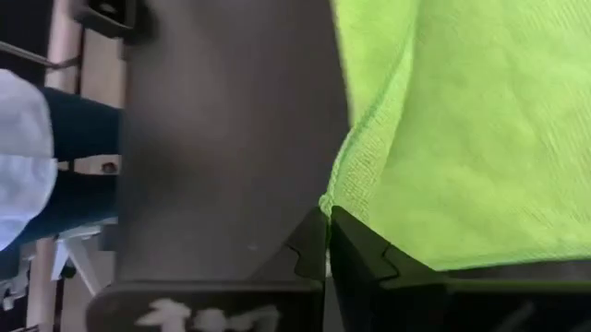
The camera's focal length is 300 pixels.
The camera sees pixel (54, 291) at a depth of 1.695m.
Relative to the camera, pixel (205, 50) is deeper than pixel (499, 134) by 0.100m.
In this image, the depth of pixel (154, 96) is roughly 0.273m.
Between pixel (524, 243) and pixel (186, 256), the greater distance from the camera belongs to pixel (186, 256).
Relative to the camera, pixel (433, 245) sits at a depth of 0.154m.
